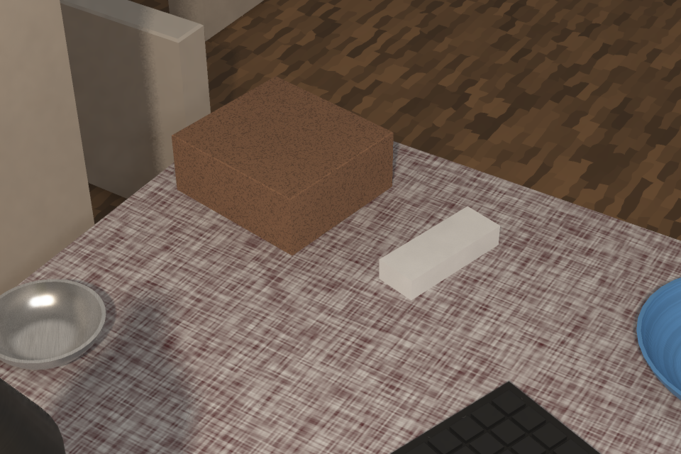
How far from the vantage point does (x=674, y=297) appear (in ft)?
3.076

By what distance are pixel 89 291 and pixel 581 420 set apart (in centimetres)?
36.4

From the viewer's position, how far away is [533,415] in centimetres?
86.1

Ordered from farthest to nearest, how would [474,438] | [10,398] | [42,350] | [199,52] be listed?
[199,52], [42,350], [474,438], [10,398]

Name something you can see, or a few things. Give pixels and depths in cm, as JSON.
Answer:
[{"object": "bowl", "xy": [48, 323], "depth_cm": 95.5}, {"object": "block", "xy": [438, 252], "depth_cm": 99.2}]

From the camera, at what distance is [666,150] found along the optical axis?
7.651 ft

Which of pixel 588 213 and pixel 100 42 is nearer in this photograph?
pixel 588 213

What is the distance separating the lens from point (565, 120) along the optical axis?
2.410m

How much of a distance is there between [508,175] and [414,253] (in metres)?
1.310

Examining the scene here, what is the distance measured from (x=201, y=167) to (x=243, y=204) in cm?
4.9

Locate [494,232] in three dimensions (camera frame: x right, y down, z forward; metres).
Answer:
(0.121, 0.004, 1.017)

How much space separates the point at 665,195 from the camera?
222.7 centimetres

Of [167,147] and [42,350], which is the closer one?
[42,350]

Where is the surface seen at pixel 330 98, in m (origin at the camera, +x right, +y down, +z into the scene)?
(-0.018, -0.243, 2.475)

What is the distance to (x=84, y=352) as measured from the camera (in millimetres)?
916

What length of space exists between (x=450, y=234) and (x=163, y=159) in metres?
1.169

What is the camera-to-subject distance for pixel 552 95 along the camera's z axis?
8.135 feet

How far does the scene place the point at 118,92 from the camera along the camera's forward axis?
2.084 m
